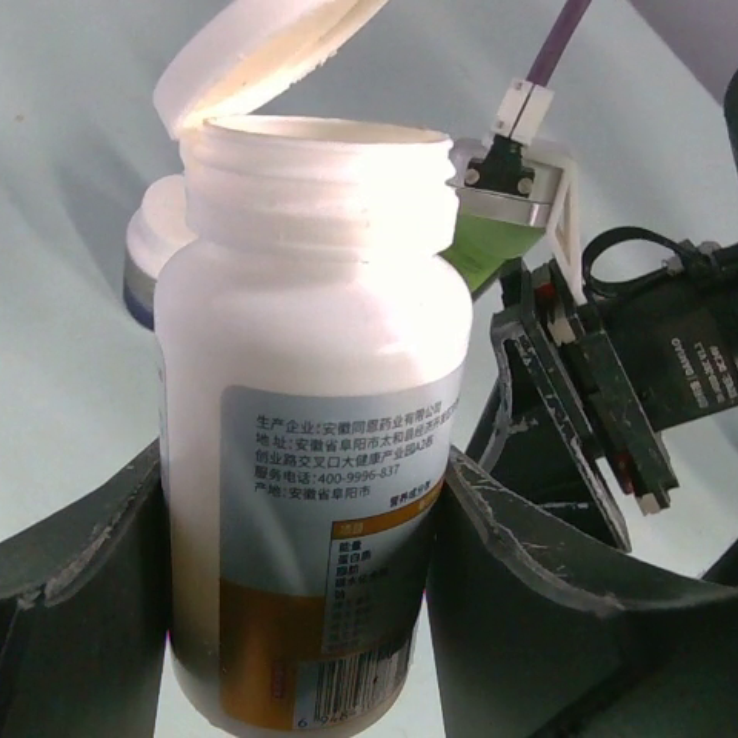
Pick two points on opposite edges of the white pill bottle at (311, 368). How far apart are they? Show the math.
Real size ≈ 4.4 cm
Opposite edges: (162, 368), (460, 368)
Apparent size = 460 - 162 = 298 px
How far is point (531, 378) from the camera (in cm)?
23.4
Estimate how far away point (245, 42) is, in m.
0.08
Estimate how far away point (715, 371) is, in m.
0.23
